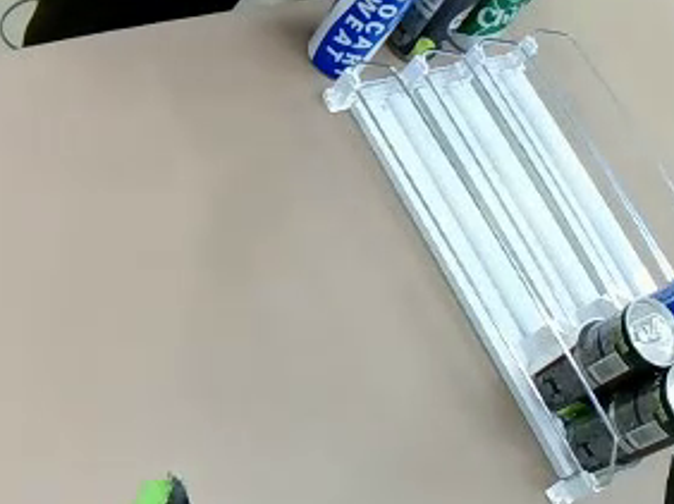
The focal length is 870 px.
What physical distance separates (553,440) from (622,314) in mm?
127

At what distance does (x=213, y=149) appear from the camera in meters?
0.64

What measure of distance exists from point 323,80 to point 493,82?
18.1 centimetres

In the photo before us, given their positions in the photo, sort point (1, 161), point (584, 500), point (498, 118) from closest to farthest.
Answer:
point (1, 161) → point (584, 500) → point (498, 118)

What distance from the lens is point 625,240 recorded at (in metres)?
0.78

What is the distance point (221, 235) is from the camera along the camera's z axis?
23.86 inches

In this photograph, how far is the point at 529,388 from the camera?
655 millimetres

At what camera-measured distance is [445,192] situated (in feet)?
2.32

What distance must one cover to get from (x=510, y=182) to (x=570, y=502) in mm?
282

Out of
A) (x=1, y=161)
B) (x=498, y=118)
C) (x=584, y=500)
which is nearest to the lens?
(x=1, y=161)

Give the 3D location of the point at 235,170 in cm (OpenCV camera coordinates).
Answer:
(-7.5, -6.0, 63.5)

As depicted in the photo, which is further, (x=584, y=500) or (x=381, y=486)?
(x=584, y=500)

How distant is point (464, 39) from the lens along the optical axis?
80.1 centimetres

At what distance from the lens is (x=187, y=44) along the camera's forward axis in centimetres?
66.7

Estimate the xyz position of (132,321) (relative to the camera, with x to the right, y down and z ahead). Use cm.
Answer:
(-13.2, 4.5, 55.0)

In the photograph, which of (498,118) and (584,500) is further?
(498,118)

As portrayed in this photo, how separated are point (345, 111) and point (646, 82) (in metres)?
0.42

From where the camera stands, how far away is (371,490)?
56.9cm

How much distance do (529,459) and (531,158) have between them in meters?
0.28

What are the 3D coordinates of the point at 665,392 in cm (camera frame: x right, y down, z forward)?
(22.2, 9.6, 55.4)

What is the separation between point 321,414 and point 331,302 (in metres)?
0.09

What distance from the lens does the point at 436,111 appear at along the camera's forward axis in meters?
0.75
